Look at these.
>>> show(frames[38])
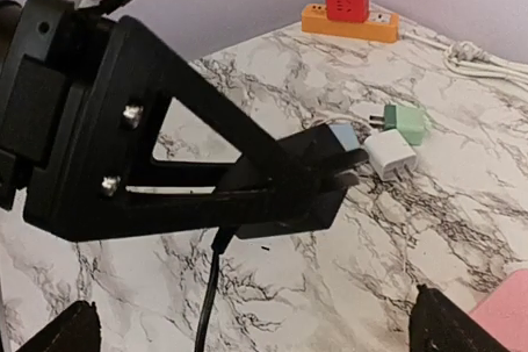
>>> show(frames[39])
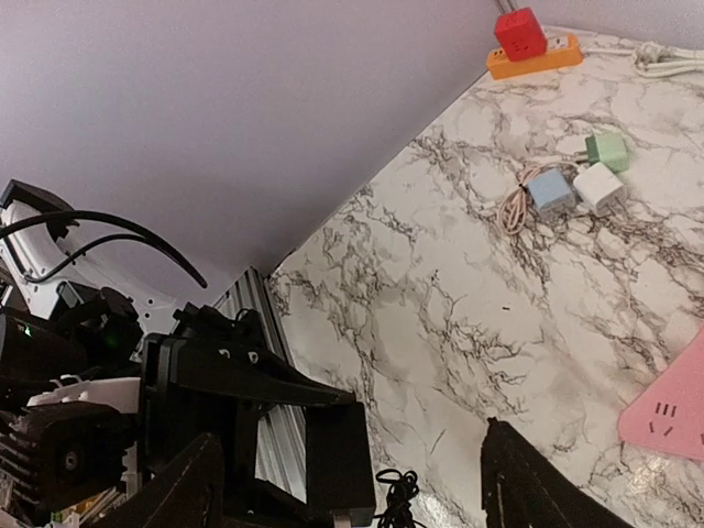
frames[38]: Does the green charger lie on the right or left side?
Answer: right
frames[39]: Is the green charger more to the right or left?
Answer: right
